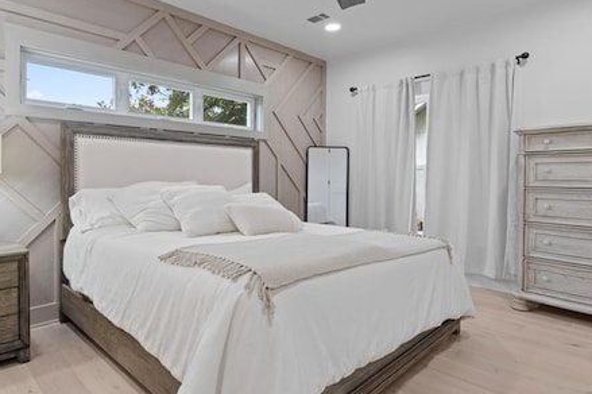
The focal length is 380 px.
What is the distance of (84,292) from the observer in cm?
240

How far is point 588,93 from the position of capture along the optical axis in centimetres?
341

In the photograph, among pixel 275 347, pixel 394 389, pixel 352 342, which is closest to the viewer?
pixel 275 347

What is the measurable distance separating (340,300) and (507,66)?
3.22 metres

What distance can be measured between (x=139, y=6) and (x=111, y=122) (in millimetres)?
1070

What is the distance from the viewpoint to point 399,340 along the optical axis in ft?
6.78

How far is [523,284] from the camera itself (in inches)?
135

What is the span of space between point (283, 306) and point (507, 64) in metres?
3.51

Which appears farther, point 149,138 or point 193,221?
point 149,138

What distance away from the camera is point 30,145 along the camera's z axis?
8.65 feet

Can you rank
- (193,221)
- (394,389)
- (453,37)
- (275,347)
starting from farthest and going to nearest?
(453,37)
(193,221)
(394,389)
(275,347)

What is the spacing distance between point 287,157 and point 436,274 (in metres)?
2.67

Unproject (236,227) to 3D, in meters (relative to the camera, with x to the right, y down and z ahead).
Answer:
(-0.44, 0.22, 2.80)

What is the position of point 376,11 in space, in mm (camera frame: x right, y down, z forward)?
(774, -1803, 3678)

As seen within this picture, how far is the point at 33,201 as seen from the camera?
105 inches

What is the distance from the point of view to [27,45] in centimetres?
257

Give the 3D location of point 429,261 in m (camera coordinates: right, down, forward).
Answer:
(0.79, 0.37, 2.38)

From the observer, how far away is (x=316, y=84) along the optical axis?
16.7 feet

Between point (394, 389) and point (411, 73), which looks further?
point (411, 73)

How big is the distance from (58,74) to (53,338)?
1.98 meters

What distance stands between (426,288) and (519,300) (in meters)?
1.66

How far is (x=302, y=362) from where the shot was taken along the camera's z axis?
1.48 meters

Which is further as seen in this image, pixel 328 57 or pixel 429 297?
pixel 328 57
